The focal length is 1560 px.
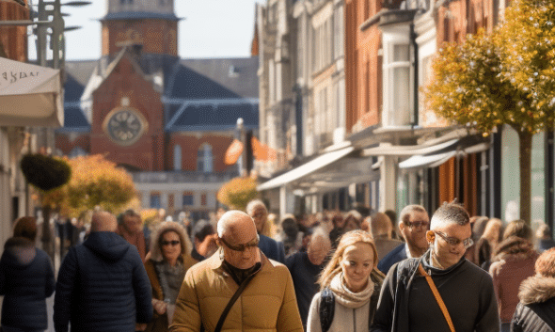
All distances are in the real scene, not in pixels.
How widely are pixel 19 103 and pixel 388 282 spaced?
858cm

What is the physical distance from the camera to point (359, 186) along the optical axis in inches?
2302

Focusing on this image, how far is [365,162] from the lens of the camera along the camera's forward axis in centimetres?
5005

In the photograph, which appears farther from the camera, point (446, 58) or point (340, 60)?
point (340, 60)

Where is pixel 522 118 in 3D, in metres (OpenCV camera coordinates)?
(3.84, -0.75, 24.33)

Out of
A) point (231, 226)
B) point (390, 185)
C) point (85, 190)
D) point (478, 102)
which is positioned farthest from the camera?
point (85, 190)

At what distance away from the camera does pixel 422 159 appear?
36.8 meters

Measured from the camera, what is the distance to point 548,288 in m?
10.1

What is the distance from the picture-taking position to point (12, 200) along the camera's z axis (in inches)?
1847

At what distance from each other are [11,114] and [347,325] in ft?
32.0

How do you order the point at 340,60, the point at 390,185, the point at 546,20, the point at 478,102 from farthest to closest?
the point at 340,60 → the point at 390,185 → the point at 478,102 → the point at 546,20

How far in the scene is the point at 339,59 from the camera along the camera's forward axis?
61532 millimetres

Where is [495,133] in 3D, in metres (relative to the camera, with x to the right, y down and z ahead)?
(4.91, -0.75, 35.03)

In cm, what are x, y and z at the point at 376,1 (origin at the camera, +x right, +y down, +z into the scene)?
(339, -563, 5330)

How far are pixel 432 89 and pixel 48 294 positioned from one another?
1118 centimetres

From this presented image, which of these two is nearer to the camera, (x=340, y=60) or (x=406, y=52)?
(x=406, y=52)

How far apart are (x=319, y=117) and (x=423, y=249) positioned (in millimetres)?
59146

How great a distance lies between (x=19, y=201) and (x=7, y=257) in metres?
37.3

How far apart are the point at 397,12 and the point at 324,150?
18.9 m

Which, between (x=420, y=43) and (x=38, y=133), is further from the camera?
(x=38, y=133)

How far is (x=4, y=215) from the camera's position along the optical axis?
40.5 m

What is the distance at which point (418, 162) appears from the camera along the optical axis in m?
36.9

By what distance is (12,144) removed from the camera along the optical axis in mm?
44752
